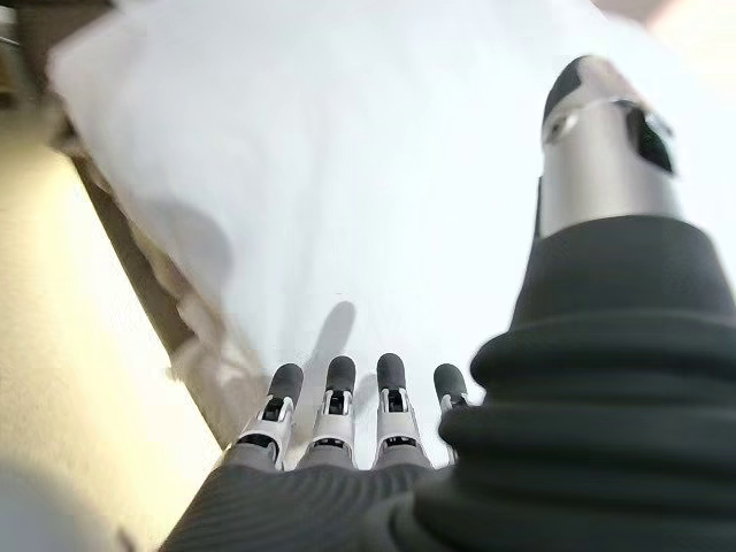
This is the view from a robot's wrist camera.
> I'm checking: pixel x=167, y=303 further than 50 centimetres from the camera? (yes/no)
no
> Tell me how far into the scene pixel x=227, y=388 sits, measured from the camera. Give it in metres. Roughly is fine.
about 0.30 metres
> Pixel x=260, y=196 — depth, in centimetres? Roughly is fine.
about 24 centimetres
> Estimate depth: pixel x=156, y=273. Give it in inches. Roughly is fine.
about 15 inches
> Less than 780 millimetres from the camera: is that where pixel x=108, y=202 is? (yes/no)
yes
